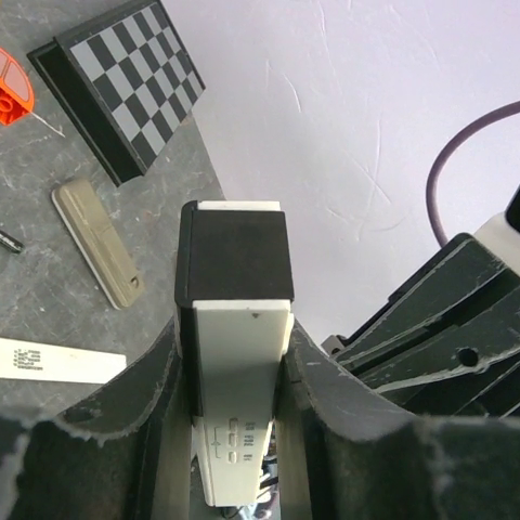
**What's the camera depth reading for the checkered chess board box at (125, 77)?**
53.7 cm.

